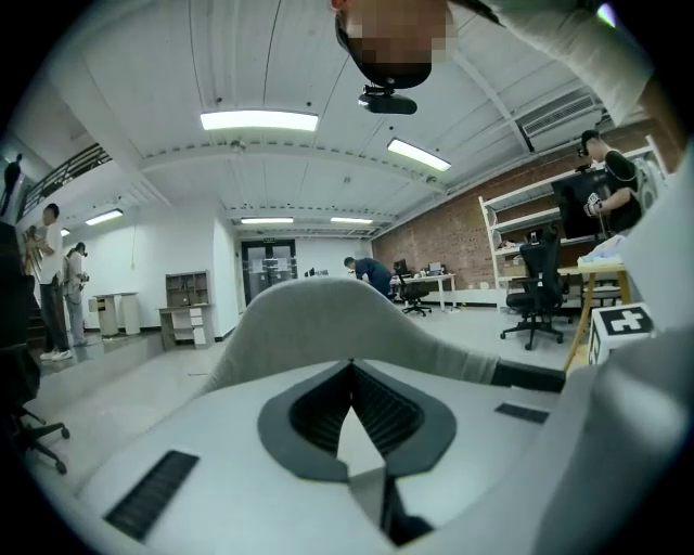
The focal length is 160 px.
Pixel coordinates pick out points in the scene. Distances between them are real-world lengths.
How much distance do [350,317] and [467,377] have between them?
238 millimetres

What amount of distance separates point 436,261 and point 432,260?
14.4 cm

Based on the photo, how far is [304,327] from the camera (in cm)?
28.7

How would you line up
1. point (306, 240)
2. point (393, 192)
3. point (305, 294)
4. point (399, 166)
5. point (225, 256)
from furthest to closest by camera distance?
1. point (306, 240)
2. point (393, 192)
3. point (225, 256)
4. point (399, 166)
5. point (305, 294)

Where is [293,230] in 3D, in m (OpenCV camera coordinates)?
(-1.587, -1.400, 4.491)

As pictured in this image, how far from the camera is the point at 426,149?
2199mm

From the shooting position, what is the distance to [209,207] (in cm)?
253.3

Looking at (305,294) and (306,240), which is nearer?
(305,294)

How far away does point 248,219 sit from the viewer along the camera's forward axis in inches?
128.10

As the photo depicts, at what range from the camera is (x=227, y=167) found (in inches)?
80.29

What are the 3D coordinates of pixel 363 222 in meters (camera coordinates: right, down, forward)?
(0.475, -1.687, 4.758)

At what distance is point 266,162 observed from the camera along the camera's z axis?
7.236 feet

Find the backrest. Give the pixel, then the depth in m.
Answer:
[316, 315], 0.301 m

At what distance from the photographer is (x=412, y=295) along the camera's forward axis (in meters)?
3.249

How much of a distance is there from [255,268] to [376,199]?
12.627ft

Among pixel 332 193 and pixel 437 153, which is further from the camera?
pixel 332 193

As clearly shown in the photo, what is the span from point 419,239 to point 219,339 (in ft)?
17.413

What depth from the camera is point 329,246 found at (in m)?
4.809
